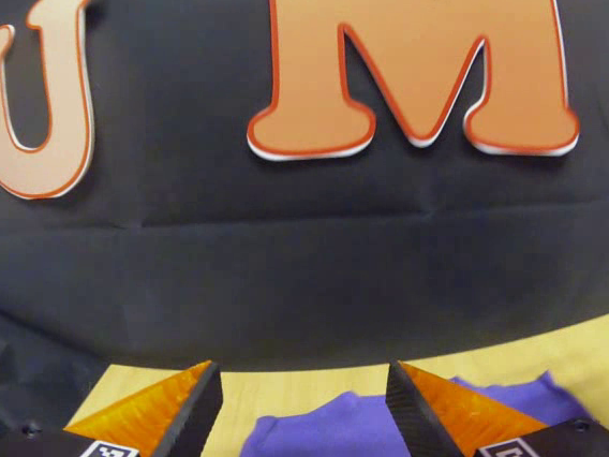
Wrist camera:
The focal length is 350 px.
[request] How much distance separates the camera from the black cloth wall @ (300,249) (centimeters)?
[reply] Roughly 39.3 centimeters.
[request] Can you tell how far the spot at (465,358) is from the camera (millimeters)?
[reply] The depth is 497 millimeters.
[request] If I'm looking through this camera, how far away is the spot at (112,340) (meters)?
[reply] I'd say 0.485 meters.
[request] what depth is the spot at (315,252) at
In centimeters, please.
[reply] It's roughly 39.4 centimeters from the lens.
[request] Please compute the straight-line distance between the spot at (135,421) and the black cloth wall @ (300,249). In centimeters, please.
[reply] That's roughly 31.7 centimeters.
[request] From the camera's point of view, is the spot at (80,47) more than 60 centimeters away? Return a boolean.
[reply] false
